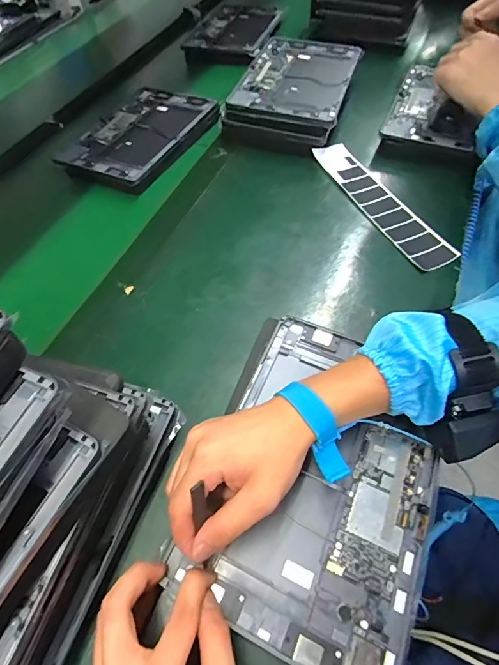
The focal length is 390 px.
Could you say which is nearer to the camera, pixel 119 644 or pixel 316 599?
pixel 119 644

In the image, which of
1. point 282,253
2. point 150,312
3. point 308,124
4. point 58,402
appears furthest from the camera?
point 308,124

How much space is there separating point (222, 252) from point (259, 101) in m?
0.262

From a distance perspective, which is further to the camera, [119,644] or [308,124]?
[308,124]

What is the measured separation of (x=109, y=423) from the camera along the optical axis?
24.5 cm

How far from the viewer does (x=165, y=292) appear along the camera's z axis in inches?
18.16

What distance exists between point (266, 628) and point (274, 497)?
0.094 metres

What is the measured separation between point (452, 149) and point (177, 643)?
62.5 cm

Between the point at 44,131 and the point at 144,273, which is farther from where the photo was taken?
the point at 44,131

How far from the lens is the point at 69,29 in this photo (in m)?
1.006

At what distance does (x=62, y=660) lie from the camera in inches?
10.17

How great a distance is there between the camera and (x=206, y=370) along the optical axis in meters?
0.410

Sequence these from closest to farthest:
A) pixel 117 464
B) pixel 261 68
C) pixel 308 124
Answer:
pixel 117 464 → pixel 308 124 → pixel 261 68

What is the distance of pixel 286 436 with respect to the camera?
0.894ft

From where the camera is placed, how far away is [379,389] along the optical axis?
0.296 m

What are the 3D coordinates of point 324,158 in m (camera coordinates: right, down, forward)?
(0.112, -0.262, 0.591)

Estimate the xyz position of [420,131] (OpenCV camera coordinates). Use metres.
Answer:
(0.248, -0.294, 0.582)

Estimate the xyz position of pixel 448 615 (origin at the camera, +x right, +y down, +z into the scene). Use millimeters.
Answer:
(209, 298, 434)

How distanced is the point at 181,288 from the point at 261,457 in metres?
0.261

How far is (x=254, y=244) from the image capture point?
0.511 m

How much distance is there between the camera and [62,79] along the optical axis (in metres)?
1.159

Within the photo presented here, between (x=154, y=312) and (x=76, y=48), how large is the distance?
41.17 inches

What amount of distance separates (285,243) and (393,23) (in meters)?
0.538
